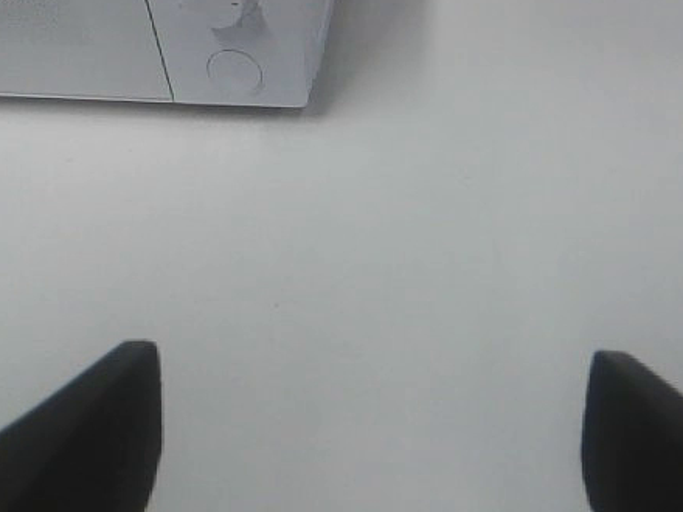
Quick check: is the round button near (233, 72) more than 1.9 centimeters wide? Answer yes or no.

Yes

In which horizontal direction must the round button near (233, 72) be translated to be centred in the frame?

Right

